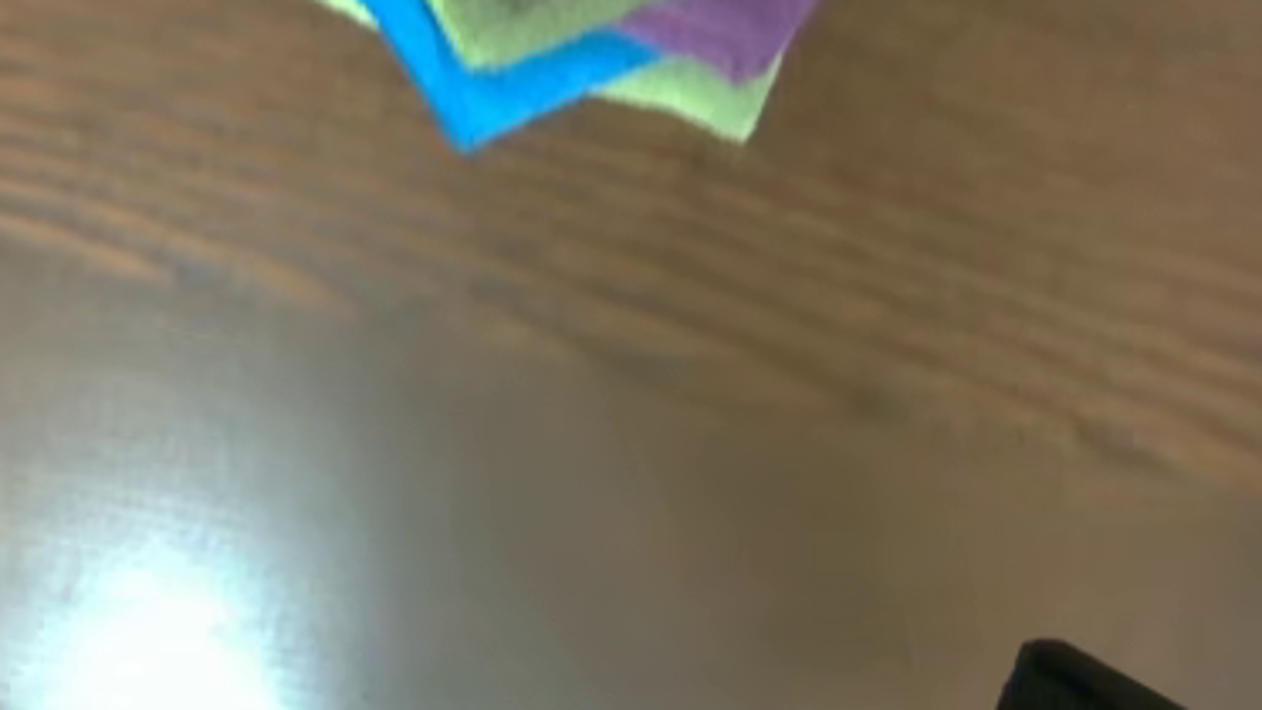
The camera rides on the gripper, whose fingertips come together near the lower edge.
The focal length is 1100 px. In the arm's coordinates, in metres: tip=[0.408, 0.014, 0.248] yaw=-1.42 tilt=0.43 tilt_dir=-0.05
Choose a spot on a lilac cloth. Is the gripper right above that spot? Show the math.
Lilac cloth: pixel (729, 18)
Going straight down, the gripper lands at: (401, 379)
Offset right in the image ≈ 0.080 m
Offset up in the image ≈ 0.100 m
Image right, in the arm's axes = (cos(yaw), sin(yaw)) = (cos(-1.42), sin(-1.42)) = (0.150, -0.989)
Image up, in the arm's axes = (-sin(yaw), cos(yaw)) = (0.989, 0.150)
Move = offset right * image right + offset up * image up = 0.080 * (0.150, -0.989) + 0.100 * (0.989, 0.150) = (0.111, -0.064) m
Target = tip + move = (0.408, 0.014) + (0.111, -0.064) = (0.519, -0.050) m
Length of the move = sqrt(0.111^2 + (-0.064)^2) = 0.128 m
Lined up (within 0.02 m)? 0.128 >= 0.02, so no
